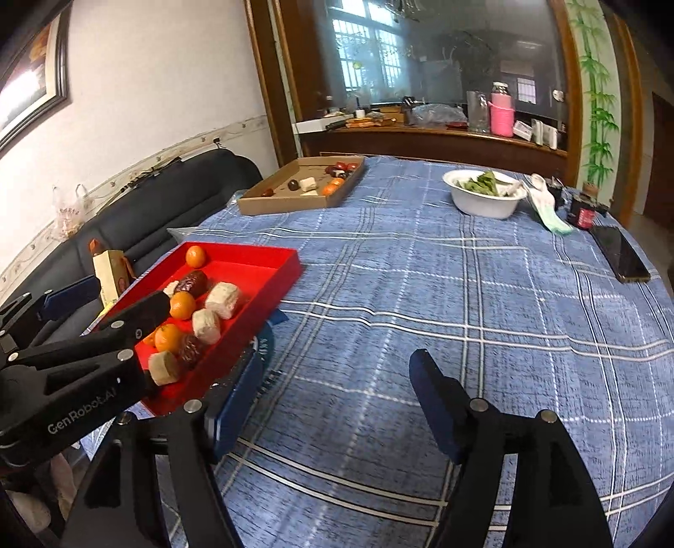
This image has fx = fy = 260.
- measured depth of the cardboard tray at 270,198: 44.7 centimetres
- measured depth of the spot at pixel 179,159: 105.6 centimetres
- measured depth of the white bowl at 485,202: 32.5 centimetres
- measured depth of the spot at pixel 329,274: 30.2 centimetres
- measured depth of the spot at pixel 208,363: 18.8 centimetres
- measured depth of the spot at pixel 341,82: 105.2 centimetres
